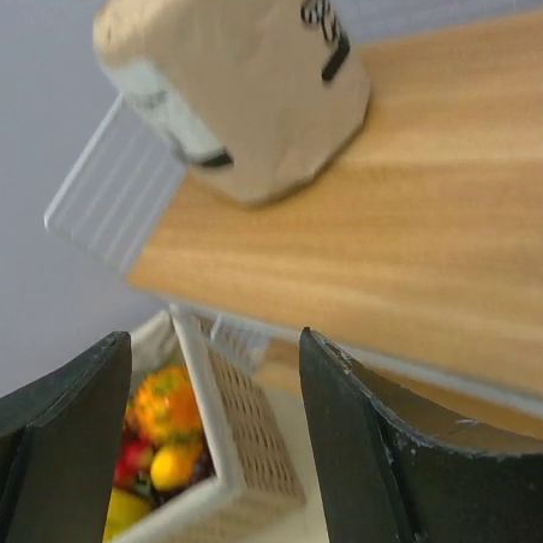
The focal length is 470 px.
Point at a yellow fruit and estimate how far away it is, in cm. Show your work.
Location: (172, 471)
Edges: (151, 470), (194, 465)
Apparent size = sqrt((194 - 151)**2 + (470 - 465)**2) = 43 px
True size ~ 5.5 cm
Depth = focal length * true size / apparent size = 470 * 5.5 / 43 = 60.1 cm
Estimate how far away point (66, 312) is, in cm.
69.2
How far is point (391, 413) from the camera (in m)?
0.081
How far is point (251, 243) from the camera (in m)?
0.261
